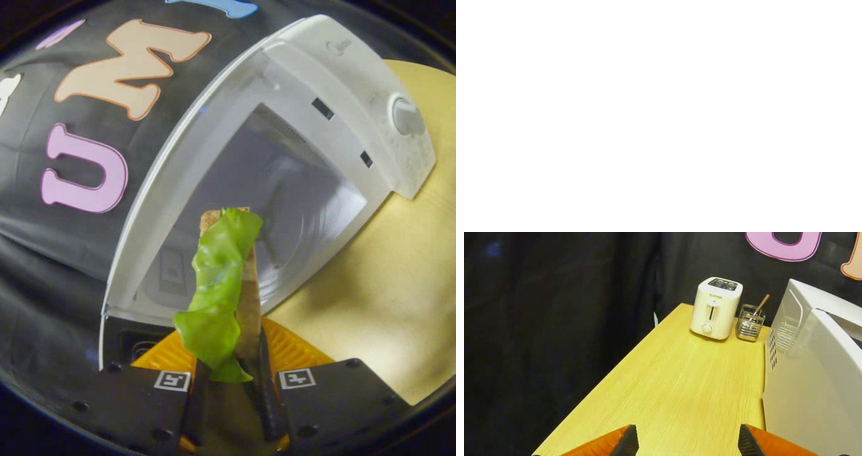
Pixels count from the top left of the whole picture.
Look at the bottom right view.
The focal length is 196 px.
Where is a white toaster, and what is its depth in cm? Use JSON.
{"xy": [716, 307], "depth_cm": 52.4}
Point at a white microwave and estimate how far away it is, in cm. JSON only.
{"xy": [849, 328], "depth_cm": 25.6}
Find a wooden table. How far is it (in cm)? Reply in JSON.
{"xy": [677, 395], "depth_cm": 37.2}
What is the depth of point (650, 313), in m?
0.83
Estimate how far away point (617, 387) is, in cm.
35.5
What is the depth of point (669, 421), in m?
0.31
